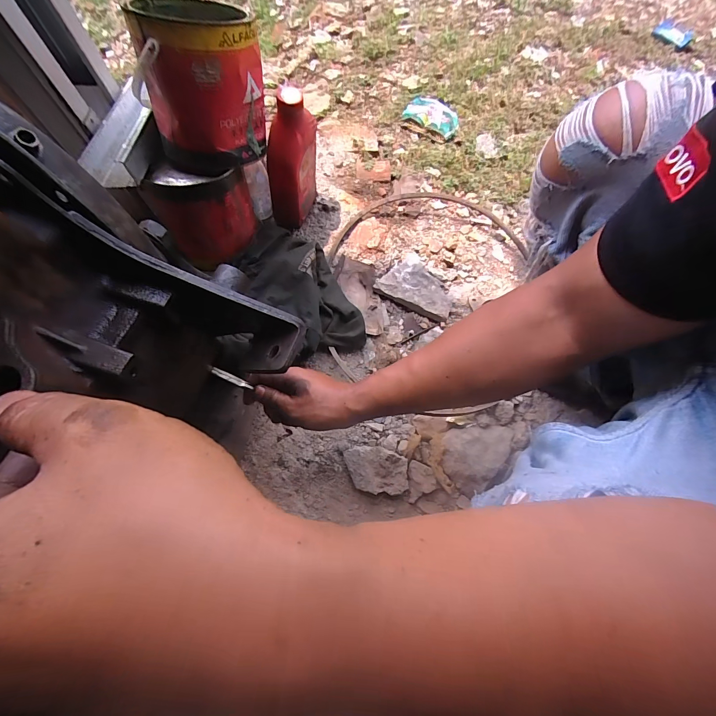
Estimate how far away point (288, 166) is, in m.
0.562
